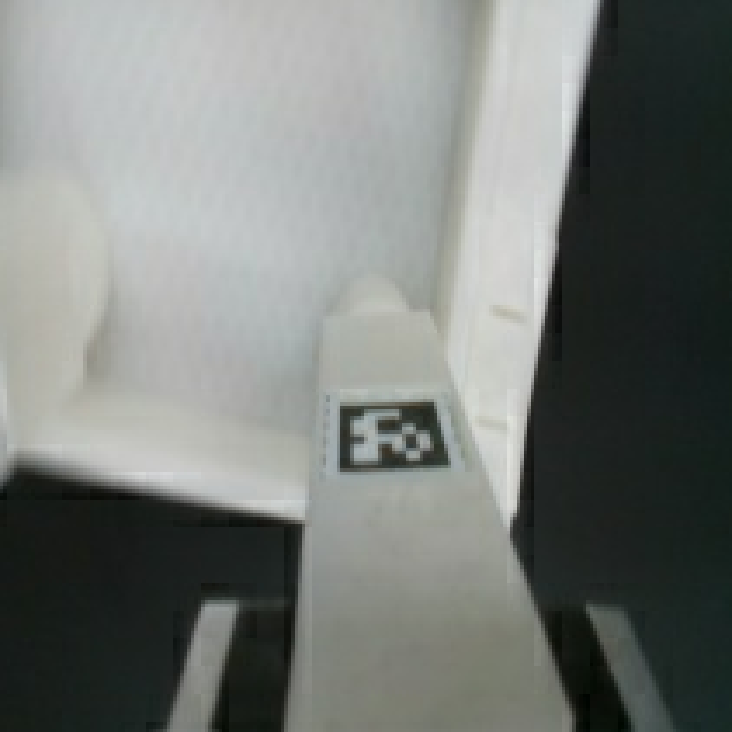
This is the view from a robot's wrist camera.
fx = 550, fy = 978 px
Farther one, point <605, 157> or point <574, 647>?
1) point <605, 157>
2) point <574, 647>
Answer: 1
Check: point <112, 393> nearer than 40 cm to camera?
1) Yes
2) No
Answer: 1
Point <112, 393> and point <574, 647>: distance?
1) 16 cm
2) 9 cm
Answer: 1
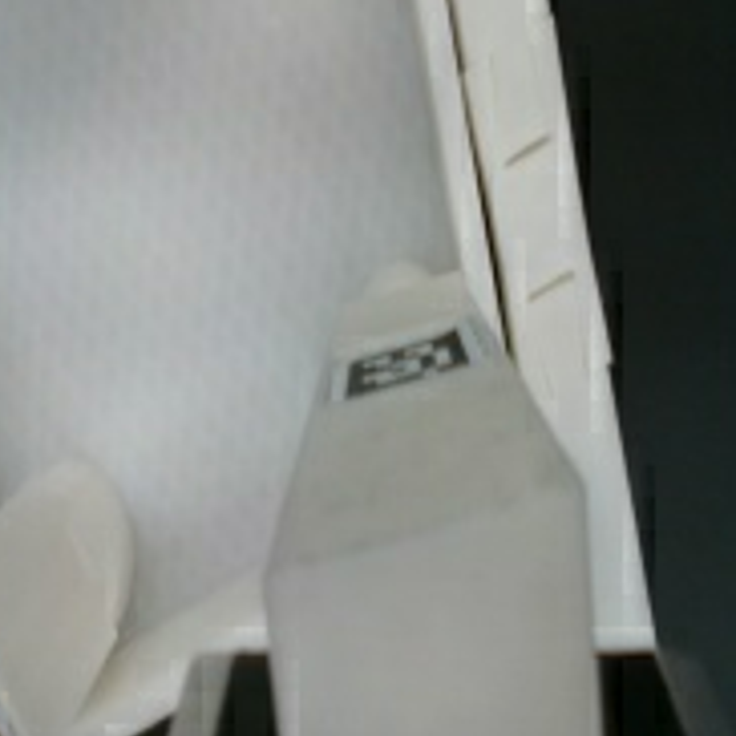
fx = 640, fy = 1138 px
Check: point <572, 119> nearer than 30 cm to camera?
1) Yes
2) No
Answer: 1
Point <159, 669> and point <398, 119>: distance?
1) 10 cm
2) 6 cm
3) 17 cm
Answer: 1
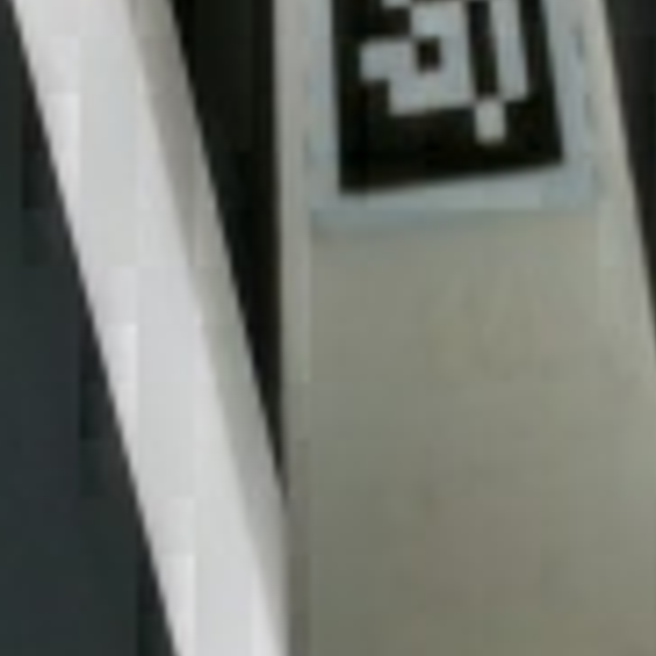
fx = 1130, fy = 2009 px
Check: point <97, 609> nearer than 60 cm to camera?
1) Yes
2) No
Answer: 1
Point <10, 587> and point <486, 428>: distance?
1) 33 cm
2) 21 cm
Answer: 2
